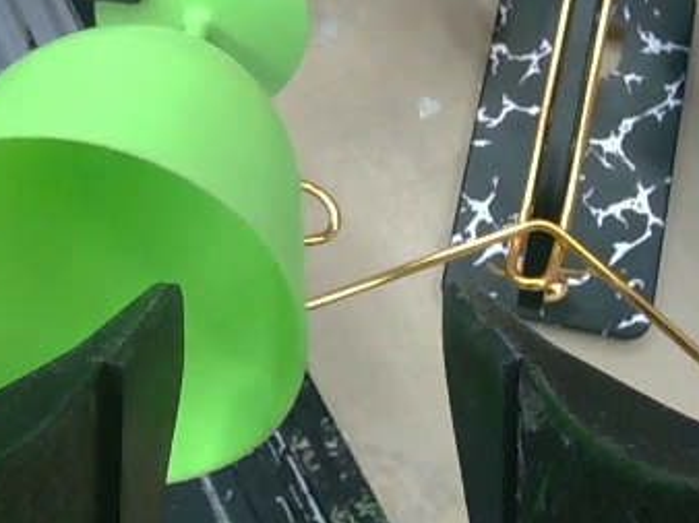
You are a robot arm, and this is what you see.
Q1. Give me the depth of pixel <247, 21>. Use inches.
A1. 10.8 in

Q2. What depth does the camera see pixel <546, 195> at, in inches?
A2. 12.3 in

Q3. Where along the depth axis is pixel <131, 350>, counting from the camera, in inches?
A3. 4.2 in

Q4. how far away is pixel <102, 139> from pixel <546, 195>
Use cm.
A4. 21.9 cm

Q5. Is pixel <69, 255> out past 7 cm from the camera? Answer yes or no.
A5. yes

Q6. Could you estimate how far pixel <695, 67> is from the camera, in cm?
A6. 59.0 cm

